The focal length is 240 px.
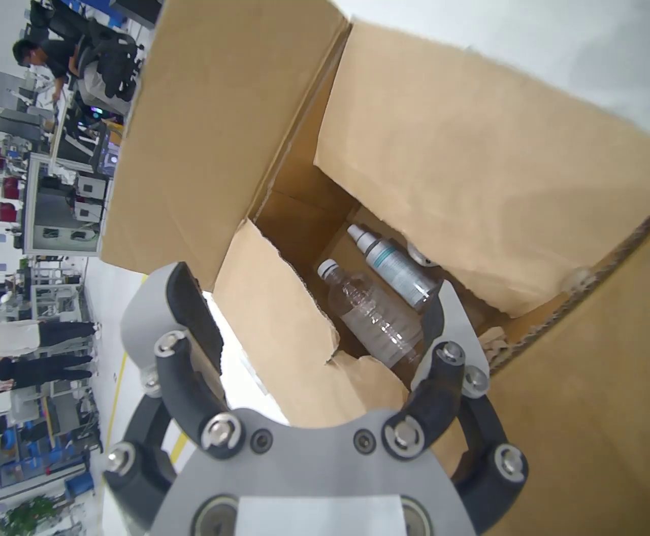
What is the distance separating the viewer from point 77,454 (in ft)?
11.745

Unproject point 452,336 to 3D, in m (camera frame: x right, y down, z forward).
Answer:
(0.052, 0.026, 0.091)

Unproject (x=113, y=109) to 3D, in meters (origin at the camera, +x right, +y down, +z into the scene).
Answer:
(-2.185, -1.715, 2.428)

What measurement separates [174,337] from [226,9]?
238 millimetres

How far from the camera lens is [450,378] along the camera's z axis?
0.244 ft

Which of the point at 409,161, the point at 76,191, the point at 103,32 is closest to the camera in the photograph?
the point at 409,161

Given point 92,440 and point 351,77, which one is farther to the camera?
point 92,440

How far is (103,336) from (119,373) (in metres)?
0.785

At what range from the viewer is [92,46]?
1.830 meters

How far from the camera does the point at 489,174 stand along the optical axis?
13.4 centimetres

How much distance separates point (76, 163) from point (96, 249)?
3.546 ft

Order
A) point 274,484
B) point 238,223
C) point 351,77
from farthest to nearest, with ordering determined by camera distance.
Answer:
point 238,223 → point 351,77 → point 274,484

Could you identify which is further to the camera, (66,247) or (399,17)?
(66,247)

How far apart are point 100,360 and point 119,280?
1655 mm

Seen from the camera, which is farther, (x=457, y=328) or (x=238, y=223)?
(x=238, y=223)

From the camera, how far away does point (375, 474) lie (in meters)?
0.051

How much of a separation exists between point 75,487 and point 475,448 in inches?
272.55

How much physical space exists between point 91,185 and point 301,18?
3.441 meters

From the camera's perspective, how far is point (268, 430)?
0.059 metres

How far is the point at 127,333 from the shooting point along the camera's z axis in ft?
0.279

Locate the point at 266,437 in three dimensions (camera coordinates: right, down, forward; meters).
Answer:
(-0.013, 0.042, 0.059)

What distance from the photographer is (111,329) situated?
3104 millimetres

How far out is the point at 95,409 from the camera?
3.782m
